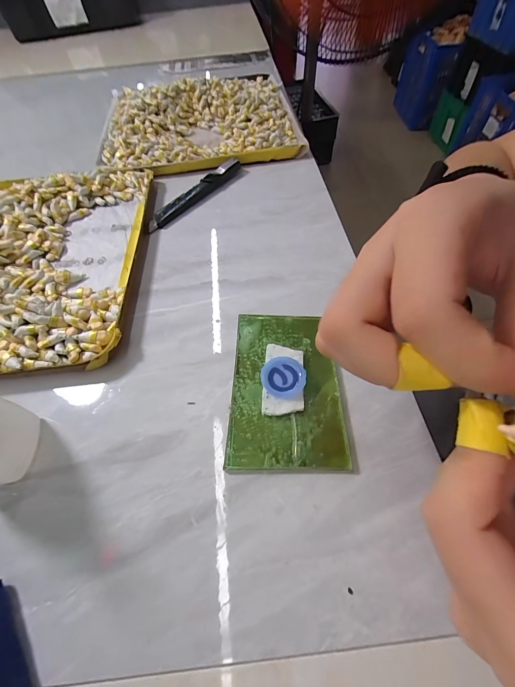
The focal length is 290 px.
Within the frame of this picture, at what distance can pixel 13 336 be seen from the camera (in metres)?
0.20

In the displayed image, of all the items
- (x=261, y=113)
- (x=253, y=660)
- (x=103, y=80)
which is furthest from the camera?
(x=103, y=80)

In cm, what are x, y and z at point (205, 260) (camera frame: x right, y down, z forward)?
(-4.6, -7.2, 25.2)

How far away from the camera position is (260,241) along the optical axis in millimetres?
263

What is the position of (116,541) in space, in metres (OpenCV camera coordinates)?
(-0.072, 0.101, 0.147)

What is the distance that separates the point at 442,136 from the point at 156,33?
65.23 inches

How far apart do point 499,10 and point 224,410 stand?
2090mm

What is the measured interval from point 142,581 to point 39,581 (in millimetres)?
51

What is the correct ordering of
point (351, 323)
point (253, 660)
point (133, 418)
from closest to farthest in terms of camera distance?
point (351, 323) < point (253, 660) < point (133, 418)

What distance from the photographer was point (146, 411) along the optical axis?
0.18m

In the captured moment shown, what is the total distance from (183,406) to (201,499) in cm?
5.5

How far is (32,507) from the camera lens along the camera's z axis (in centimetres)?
15.7

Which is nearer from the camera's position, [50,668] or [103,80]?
[50,668]

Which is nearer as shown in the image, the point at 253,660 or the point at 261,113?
the point at 253,660

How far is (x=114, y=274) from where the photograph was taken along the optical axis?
245 mm

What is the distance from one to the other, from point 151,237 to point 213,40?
2.698 feet

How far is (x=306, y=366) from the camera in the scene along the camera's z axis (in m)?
0.19

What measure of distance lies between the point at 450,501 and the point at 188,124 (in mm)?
472

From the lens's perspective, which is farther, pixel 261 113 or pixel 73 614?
pixel 261 113

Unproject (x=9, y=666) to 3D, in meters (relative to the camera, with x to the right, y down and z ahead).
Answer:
(-0.105, 0.137, 0.123)

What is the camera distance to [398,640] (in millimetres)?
123

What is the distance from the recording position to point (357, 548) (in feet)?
0.46

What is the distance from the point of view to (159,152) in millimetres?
325
